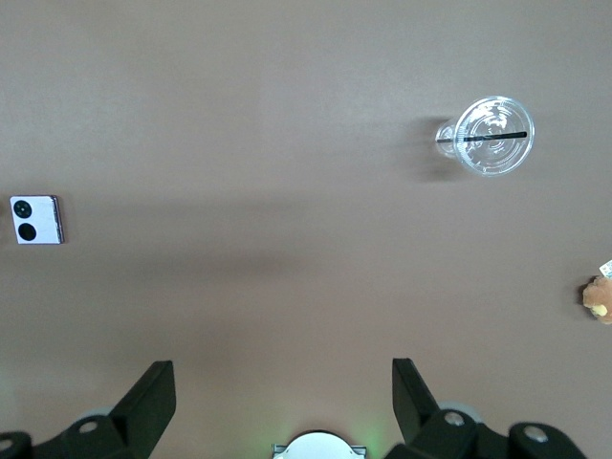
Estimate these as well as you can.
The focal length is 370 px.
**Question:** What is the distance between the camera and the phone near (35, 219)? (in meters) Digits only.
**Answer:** 0.627

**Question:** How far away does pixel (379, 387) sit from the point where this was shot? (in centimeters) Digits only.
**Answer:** 69.2

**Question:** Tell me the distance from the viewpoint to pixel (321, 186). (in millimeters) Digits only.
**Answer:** 613

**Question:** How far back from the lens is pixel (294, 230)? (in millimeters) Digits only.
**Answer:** 631

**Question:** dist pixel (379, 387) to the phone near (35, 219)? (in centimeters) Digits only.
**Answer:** 68.0

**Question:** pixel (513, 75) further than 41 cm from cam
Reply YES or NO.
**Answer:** YES

